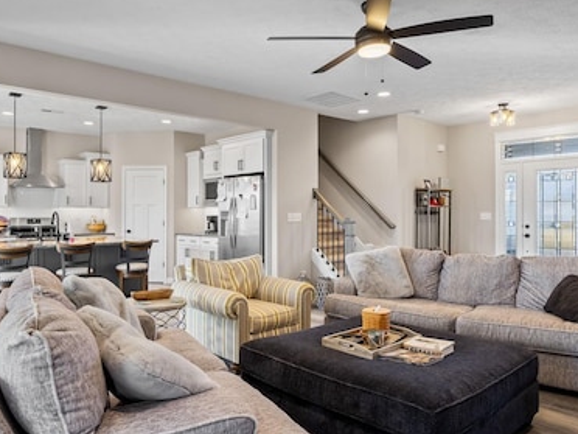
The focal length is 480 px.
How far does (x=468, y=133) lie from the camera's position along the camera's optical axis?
820 cm

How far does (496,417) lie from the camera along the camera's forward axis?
2.42 metres

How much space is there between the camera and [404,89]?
5.91 meters

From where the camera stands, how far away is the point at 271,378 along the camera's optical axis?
267cm

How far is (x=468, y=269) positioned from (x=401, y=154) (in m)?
3.43

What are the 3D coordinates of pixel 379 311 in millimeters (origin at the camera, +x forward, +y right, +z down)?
(2795, 518, 554)

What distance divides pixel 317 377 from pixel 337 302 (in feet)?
6.56

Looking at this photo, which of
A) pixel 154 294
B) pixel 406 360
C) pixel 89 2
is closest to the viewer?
pixel 406 360

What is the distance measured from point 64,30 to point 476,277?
13.2 ft

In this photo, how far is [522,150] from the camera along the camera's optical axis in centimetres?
763

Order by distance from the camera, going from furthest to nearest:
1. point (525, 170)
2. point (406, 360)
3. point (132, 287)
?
point (525, 170)
point (132, 287)
point (406, 360)

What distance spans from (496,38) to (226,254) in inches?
179

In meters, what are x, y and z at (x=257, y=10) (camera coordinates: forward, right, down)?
(3.58, -0.24, -1.49)

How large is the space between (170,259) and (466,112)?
5.43 meters

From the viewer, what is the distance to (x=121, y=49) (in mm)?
4270

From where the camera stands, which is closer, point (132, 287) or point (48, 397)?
point (48, 397)

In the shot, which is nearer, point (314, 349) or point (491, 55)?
point (314, 349)

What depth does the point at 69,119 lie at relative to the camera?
7411 millimetres

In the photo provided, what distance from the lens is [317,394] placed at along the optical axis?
2400mm

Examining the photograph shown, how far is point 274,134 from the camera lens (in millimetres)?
6449

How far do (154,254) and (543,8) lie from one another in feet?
22.5

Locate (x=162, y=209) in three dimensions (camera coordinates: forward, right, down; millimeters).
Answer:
(8689, -2346, -131)
